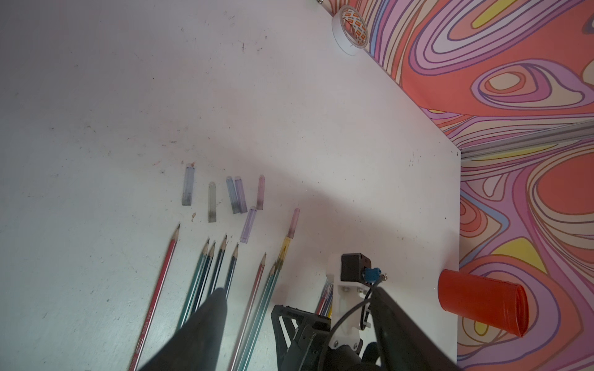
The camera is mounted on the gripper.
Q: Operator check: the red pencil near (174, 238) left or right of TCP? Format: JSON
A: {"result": "left"}
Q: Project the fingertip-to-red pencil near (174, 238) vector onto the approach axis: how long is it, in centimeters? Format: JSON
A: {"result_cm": 13.4}
